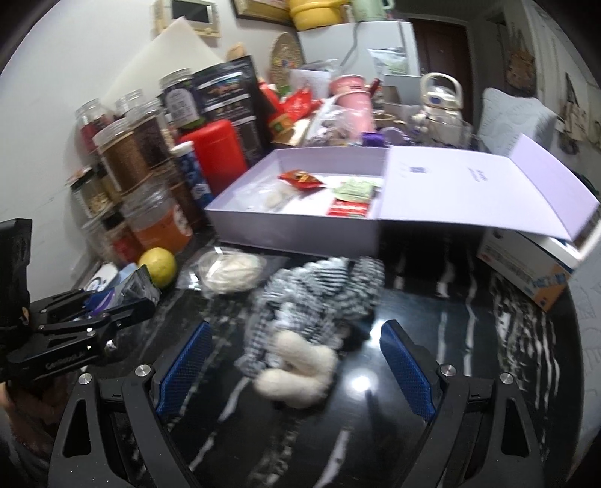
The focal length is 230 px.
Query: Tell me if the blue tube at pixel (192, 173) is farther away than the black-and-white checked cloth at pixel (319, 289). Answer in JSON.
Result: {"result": true}
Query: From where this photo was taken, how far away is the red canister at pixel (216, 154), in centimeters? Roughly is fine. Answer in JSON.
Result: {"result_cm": 33}
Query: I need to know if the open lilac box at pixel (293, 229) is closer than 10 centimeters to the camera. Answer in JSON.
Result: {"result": false}
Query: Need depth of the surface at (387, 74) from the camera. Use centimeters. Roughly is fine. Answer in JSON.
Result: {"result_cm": 46}
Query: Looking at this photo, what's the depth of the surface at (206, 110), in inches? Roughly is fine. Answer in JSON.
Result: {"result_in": 14}
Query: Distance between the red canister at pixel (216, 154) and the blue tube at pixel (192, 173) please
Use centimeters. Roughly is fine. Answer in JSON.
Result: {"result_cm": 5}
